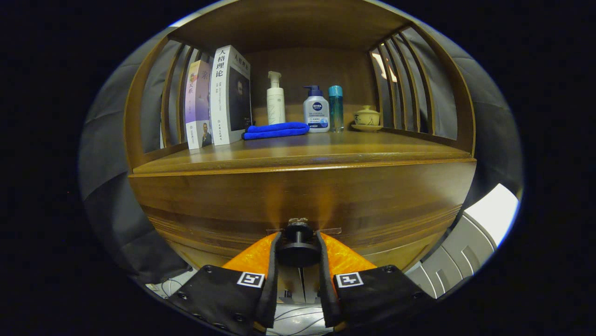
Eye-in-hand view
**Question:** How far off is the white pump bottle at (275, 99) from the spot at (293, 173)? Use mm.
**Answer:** Approximately 278mm.

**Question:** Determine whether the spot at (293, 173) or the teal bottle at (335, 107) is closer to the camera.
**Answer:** The spot at (293, 173).

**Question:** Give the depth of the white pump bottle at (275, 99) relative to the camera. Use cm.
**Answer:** Approximately 31.3cm.

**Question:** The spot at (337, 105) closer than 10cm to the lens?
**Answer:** No.

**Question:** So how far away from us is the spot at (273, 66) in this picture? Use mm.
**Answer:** Approximately 356mm.

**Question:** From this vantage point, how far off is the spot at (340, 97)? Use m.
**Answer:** Approximately 0.319m.

